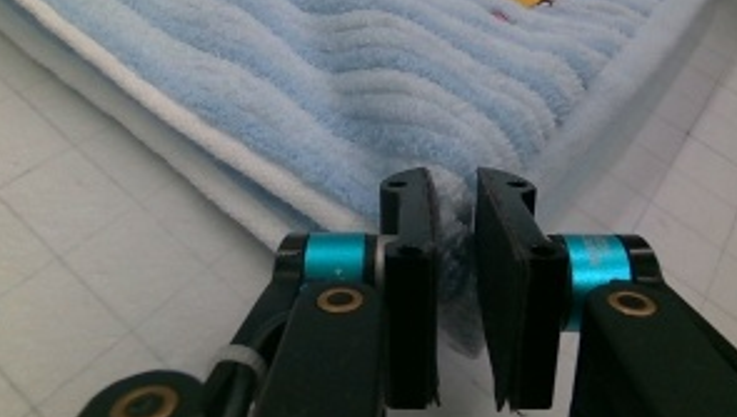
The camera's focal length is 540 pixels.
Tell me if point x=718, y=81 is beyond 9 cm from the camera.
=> Yes
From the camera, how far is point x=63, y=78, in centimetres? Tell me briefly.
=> That's 14.2 cm.
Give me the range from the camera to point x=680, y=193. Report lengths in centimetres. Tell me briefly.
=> Point x=680, y=193 sits about 16.1 cm away.
